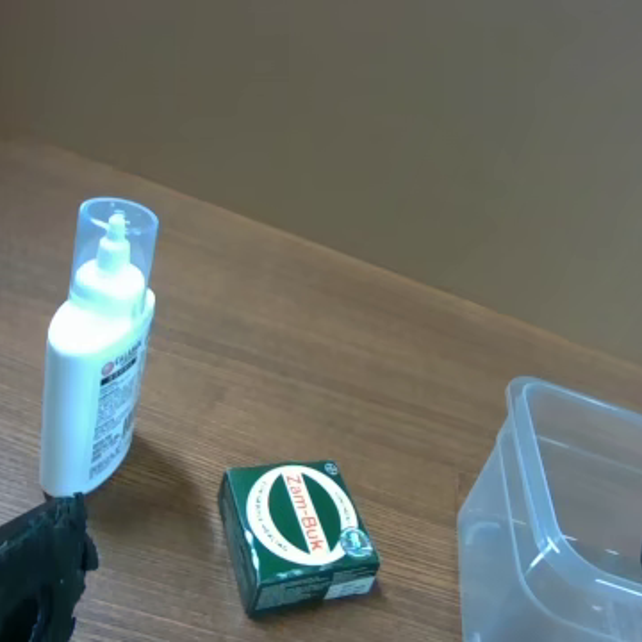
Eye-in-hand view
Looking at this shot, is the white bottle on the left side of the fingertips?
[A] Yes
[B] No
[A]

Should the gripper go up or down in the frame to retreat from the green Zam-Buk box at (304, 555)?
[A] down
[B] up
[B]

Vertically in the image, from the white bottle to the green Zam-Buk box at (304, 555): up or down?
[A] down
[B] up
[A]

Quick check: is the green Zam-Buk box at (304, 555) left or right of the hand in the frame?
[A] right
[B] left
[B]

Is 210 millimetres forward too far, in the sense that the gripper's fingertips would go past the green Zam-Buk box at (304, 555)?
[A] No
[B] Yes
[B]

